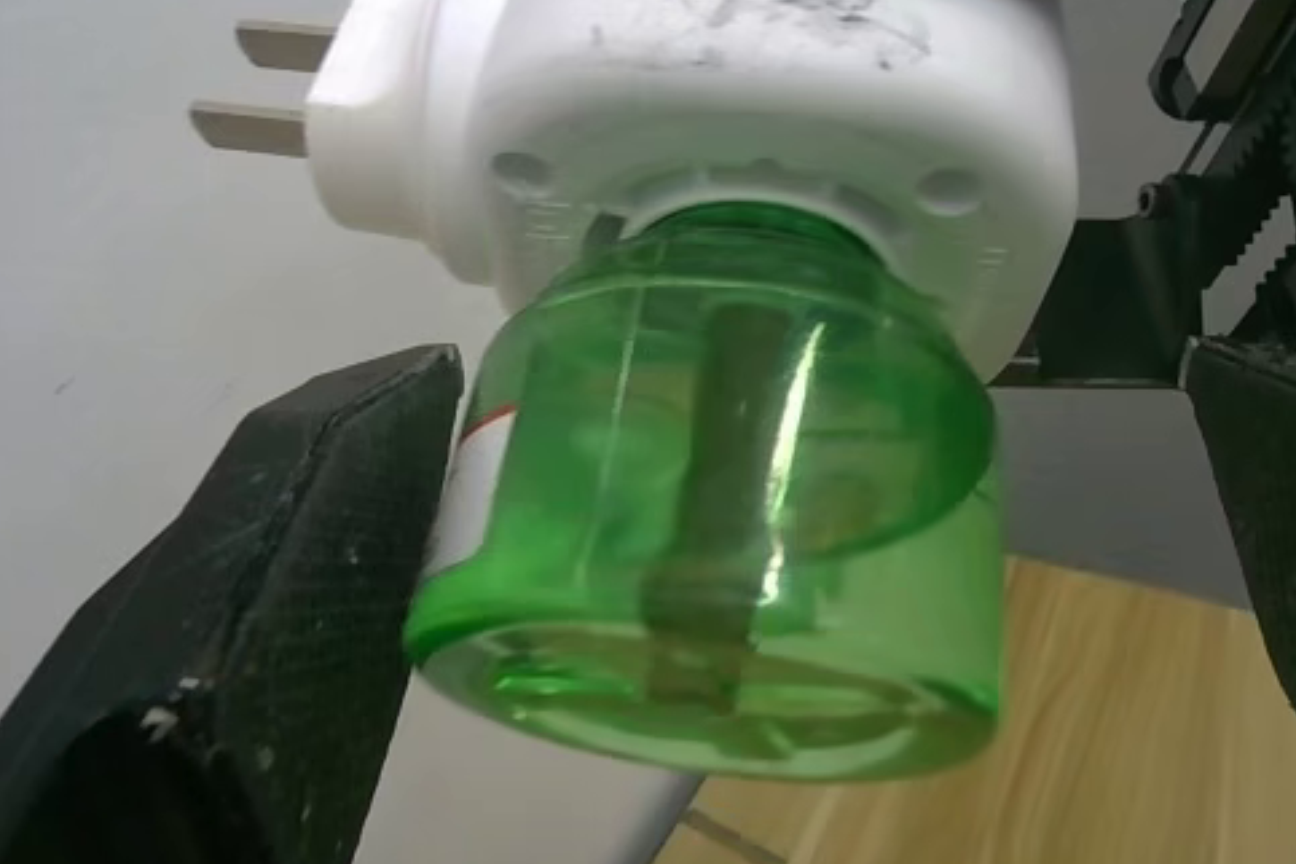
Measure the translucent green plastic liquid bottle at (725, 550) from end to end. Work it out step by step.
Real size: about 4.2 cm
Edges: (682, 765), (793, 212)
Size in pixels = sqrt((793 - 682)^2 + (765 - 212)^2) = 564 px
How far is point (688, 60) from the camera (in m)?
0.075
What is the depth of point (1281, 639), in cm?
8.3
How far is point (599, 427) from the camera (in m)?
0.071
